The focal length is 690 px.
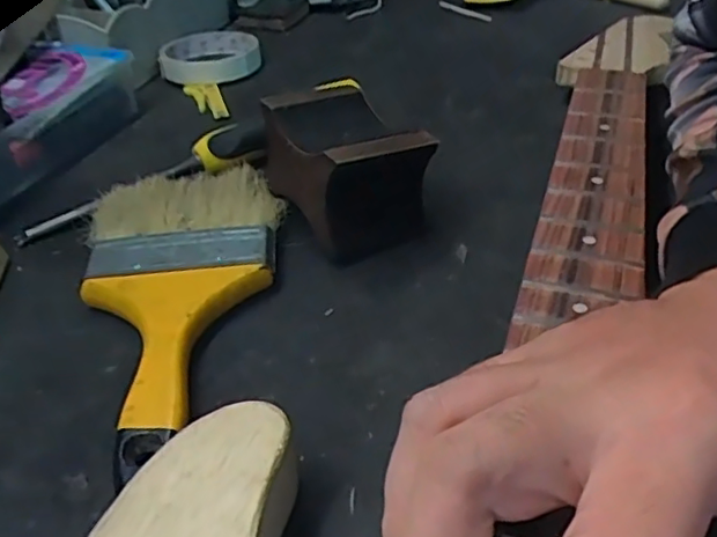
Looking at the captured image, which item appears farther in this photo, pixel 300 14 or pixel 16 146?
pixel 300 14

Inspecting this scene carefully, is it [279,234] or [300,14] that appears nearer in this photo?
[279,234]

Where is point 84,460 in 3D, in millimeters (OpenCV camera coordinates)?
(-114, 80, 286)

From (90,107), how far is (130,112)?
0.122 feet

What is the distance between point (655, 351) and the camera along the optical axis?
7.56 inches

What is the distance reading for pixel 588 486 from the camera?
0.171 m

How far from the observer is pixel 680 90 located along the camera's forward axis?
37.8 centimetres

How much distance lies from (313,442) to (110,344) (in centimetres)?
12.2

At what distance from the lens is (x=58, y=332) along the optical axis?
0.347m

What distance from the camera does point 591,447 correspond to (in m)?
0.172

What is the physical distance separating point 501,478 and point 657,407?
0.043 m

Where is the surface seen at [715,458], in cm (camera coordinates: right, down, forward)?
(8.3, 4.4, 16.0)

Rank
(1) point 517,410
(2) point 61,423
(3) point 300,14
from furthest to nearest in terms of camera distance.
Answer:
(3) point 300,14, (2) point 61,423, (1) point 517,410

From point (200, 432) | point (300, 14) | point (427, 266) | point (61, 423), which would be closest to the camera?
point (200, 432)

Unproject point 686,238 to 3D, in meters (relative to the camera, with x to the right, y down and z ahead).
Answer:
(0.134, -0.012, 0.282)

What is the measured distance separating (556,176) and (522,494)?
8.97 inches

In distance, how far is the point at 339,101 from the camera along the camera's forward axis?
407mm

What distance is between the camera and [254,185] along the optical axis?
1.339 ft

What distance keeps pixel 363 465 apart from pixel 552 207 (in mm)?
155

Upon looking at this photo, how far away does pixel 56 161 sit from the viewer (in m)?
0.468

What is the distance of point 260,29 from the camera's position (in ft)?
2.164

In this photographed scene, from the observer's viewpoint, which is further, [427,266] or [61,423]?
[427,266]

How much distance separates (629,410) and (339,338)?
178mm
